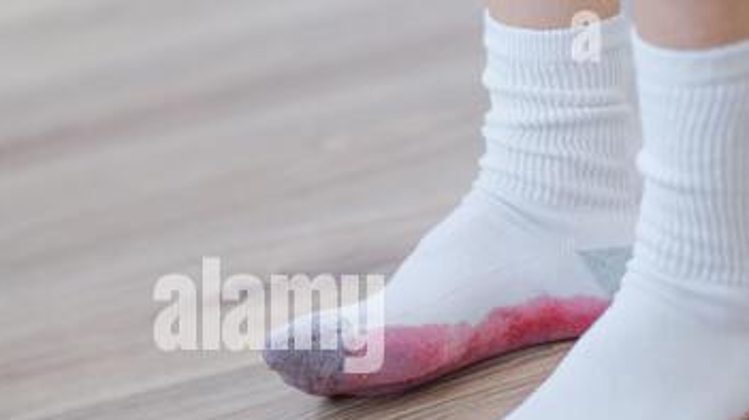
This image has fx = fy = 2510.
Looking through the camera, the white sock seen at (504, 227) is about 142.6 cm away.
